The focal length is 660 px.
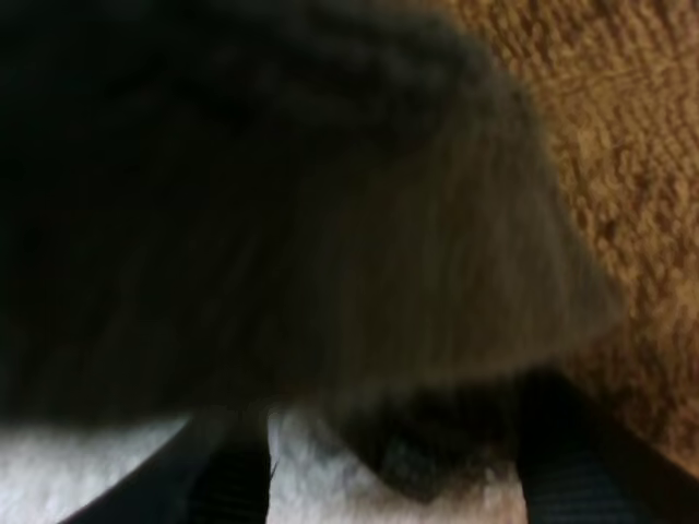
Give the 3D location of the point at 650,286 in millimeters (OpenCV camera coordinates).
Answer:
(52, 3, 120)

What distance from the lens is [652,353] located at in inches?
4.75

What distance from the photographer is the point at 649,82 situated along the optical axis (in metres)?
0.111

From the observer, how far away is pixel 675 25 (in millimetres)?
109

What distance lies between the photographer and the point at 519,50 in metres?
0.121

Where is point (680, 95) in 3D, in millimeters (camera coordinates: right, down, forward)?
(53, -29, 110)

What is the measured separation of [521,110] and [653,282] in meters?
0.039

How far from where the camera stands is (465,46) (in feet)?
0.392

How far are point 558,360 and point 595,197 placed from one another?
0.100ft

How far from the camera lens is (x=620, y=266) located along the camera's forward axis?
4.78 inches

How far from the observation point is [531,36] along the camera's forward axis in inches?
4.73

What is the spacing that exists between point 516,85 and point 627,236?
0.034m

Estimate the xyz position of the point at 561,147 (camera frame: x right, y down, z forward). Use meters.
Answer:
(0.036, -0.022, 0.119)

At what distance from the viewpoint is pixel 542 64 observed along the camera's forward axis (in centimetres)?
12.2

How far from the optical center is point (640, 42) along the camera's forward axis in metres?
0.111
